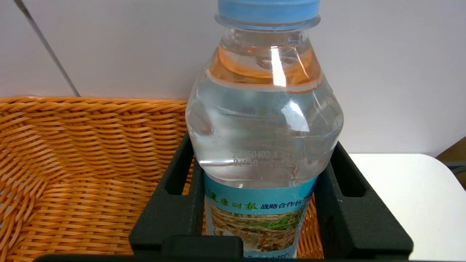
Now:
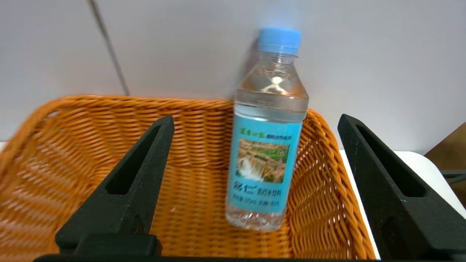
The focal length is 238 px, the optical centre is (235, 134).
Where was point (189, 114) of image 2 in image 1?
[157, 119]
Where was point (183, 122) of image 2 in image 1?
[151, 128]
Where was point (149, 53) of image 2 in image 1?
[96, 41]
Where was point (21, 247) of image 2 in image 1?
out of view
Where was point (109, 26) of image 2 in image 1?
[31, 2]
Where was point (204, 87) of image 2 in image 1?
[173, 85]
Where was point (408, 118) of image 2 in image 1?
[420, 117]
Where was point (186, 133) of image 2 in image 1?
[156, 141]
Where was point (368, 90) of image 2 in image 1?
[376, 85]
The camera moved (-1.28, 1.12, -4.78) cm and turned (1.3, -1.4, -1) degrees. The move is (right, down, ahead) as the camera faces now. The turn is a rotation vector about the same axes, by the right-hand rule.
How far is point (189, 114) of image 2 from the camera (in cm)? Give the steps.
Match in image 1: (157, 119)
Lens distortion: small
Corrected for the turn = (157, 119) rotated by (-1.3, 1.4, 1) degrees = (164, 123)
Parallax in x = 164 − 189 = -25 px
Pixels from centre = 164 − 235 = -71 px
Depth = (focal length × move right − pixels from centre × move ahead) ÷ parallax = (238 × (-1.28) − (-71) × (-4.78)) ÷ (-25) = (-304.64 − 339.38) ÷ (-25) = -644.02 ÷ (-25) = 25.8 cm
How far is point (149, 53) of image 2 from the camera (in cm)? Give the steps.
Match in image 1: (96, 41)
Lens distortion: small
Corrected for the turn = (96, 41) rotated by (-1.3, 1.4, 1) degrees = (106, 46)
Parallax in x = 106 − 149 = -43 px
Pixels from centre = 106 − 235 = -129 px
Depth = (focal length × move right − pixels from centre × move ahead) ÷ parallax = (238 × (-1.28) − (-129) × (-4.78)) ÷ (-43) = (-304.64 − 616.62) ÷ (-43) = -921.26 ÷ (-43) = 21.4 cm
